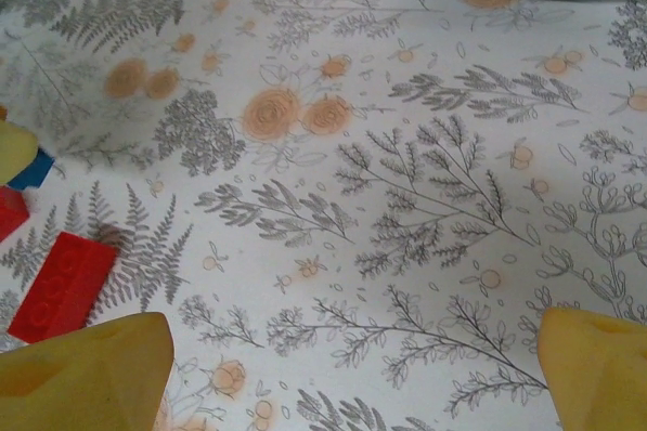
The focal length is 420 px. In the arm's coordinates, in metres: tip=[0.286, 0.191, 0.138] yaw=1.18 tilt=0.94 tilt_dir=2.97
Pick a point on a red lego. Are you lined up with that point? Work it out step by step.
Red lego: pixel (63, 285)
Going straight down, the gripper lands at: (427, 359)
Offset right in the image ≈ -0.208 m
Offset up in the image ≈ 0.043 m
Image right, in the arm's axes = (cos(yaw), sin(yaw)) = (cos(1.18), sin(1.18)) = (0.381, 0.925)
Image up, in the arm's axes = (-sin(yaw), cos(yaw)) = (-0.925, 0.381)
Move = offset right × image right + offset up × image up = -0.208 × (0.381, 0.925) + 0.043 × (-0.925, 0.381) = (-0.119, -0.176) m
Goal = tip + move = (0.286, 0.191) + (-0.119, -0.176) = (0.167, 0.015) m
Length of the move = √((-0.119)² + (-0.176)²) = 0.212 m
Lined up (within 0.02 m)? 0.212 ≥ 0.02, so no
